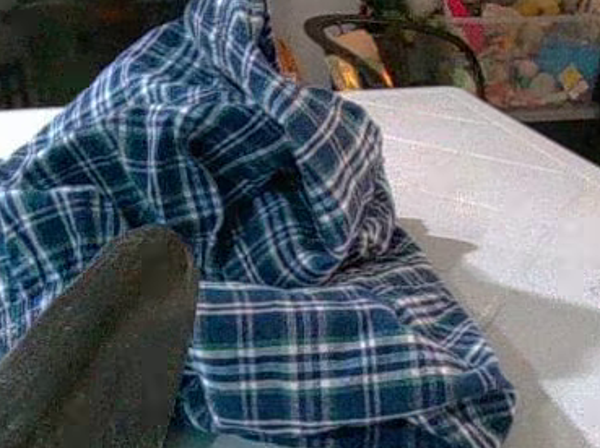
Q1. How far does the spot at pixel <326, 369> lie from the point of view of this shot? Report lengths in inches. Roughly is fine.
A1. 7

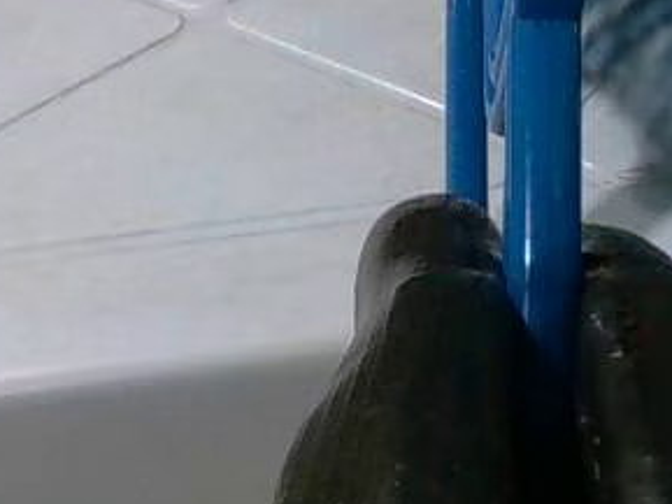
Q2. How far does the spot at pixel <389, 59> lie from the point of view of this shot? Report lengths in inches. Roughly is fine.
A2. 9

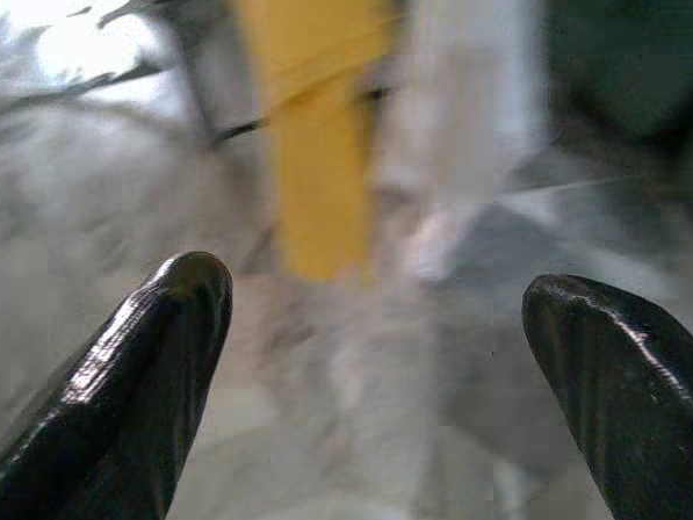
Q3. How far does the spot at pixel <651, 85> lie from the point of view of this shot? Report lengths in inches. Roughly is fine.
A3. 35

